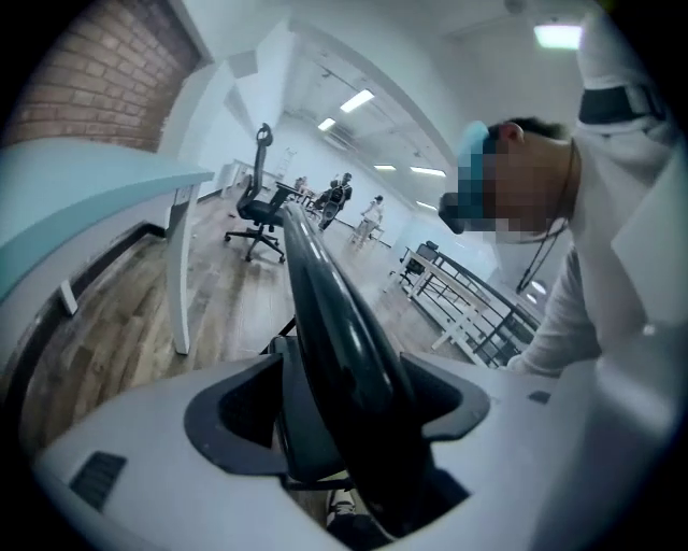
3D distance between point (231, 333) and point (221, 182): 342 cm.
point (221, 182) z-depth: 260 cm.
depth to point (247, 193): 132 cm.
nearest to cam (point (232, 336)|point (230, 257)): Point (232, 336).
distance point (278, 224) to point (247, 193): 44 cm.
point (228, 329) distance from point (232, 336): 5 cm.
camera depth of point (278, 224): 145 cm.
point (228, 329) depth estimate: 77 cm.
